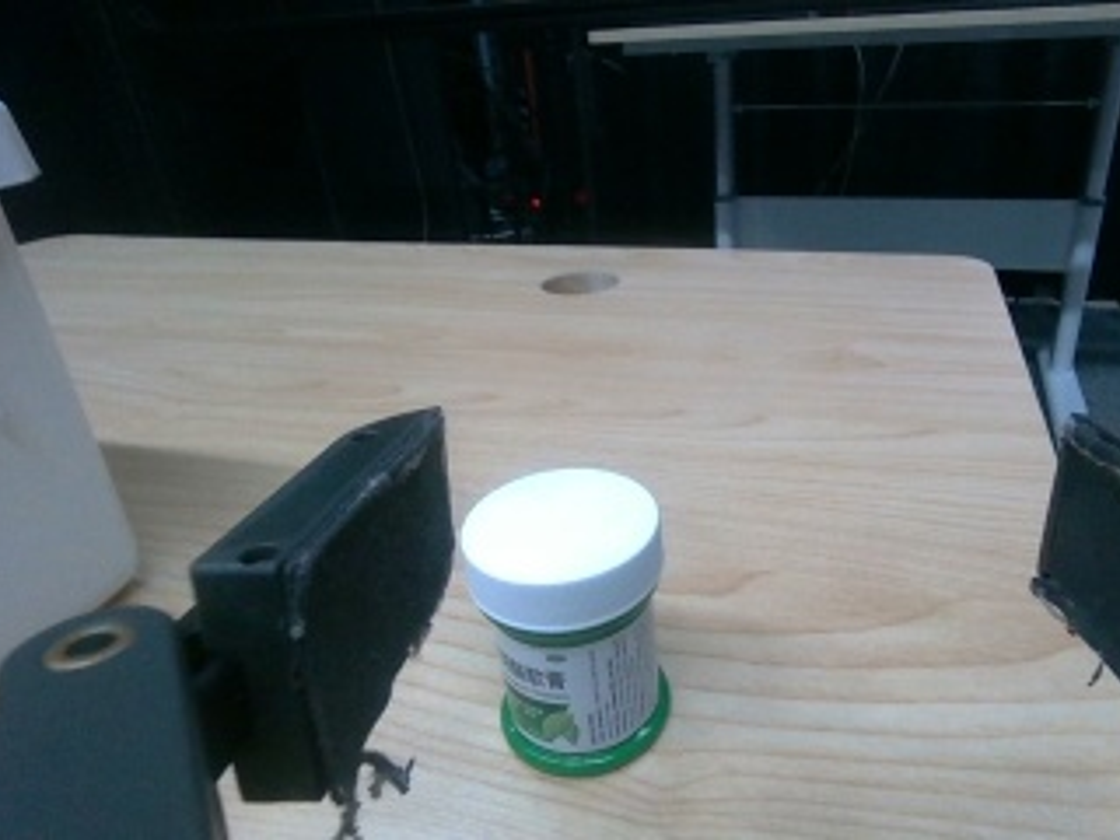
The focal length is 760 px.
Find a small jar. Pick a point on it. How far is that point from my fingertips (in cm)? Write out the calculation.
Where the fingertips would meet: at (731, 463), depth: about 11.2 cm
Small jar: at (561, 533), depth: about 15.2 cm
Ahead = object depth - fingertip depth = 15.2 - 11.2 = 4.0 cm
Right of the fingertips: about -3.1 cm
Down from the fingertips: about 1.6 cm
Total distance = sqrt(ahead^2 + right^2 + down^2) = sqrt(4.0^2 + (-3.1)^2 + 1.6^2) = 5.3 cm
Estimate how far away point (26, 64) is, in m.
1.62
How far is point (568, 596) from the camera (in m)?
0.14
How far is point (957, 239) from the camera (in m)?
1.60
